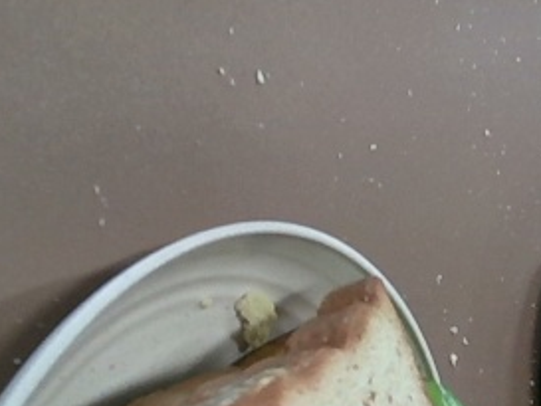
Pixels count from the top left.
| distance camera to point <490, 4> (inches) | 15.9 |
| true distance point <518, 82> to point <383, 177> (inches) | 6.4 |
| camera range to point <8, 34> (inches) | 7.5 |
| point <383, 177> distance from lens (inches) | 12.1 |
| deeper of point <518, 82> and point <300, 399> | point <518, 82> |
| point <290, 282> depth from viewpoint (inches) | 9.3 |
